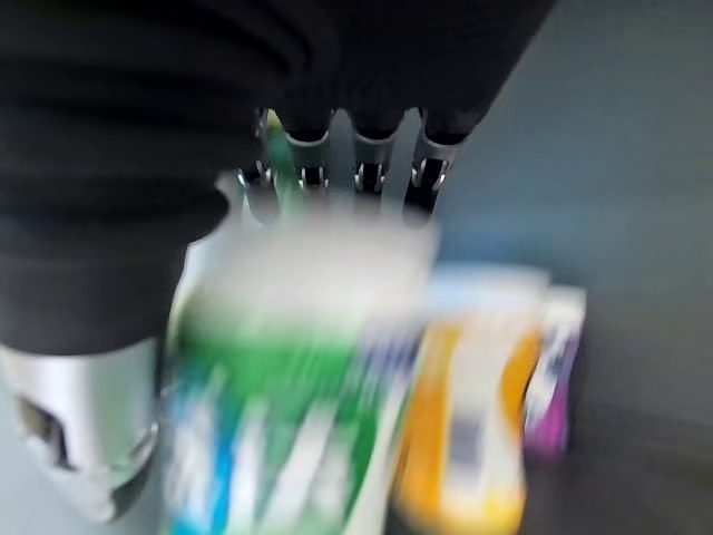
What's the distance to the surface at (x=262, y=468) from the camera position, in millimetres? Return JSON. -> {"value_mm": 93}
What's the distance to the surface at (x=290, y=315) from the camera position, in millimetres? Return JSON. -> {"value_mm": 100}
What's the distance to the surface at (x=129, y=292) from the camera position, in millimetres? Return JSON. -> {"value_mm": 73}
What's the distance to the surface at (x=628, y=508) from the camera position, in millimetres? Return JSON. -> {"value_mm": 144}
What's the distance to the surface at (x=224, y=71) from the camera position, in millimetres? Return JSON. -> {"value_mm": 51}
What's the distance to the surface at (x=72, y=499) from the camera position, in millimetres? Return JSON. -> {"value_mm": 143}
